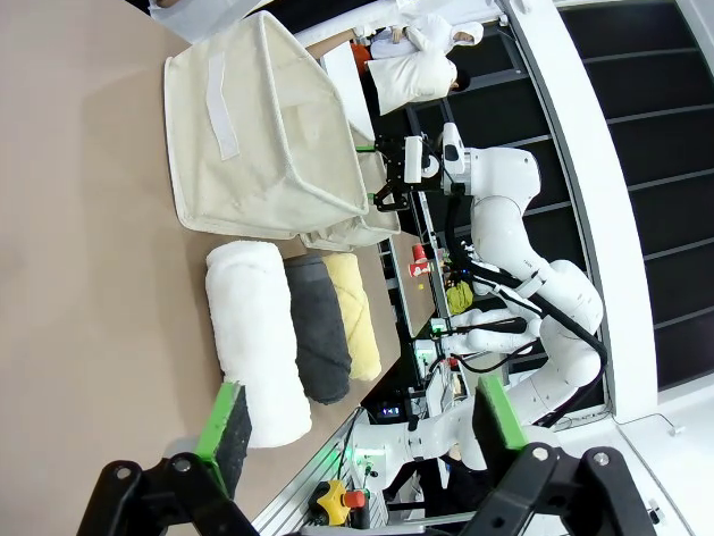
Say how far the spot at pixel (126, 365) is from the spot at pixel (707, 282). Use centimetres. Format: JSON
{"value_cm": 475}

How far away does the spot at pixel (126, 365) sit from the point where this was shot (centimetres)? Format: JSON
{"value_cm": 29}

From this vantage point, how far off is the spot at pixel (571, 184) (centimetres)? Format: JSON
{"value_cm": 360}

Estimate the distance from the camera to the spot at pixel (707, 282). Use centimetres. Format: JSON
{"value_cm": 313}

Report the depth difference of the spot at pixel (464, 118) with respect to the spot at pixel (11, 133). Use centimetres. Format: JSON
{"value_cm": 362}

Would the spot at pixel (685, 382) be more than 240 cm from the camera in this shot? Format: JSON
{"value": true}

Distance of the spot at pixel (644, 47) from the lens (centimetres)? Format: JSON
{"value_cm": 311}

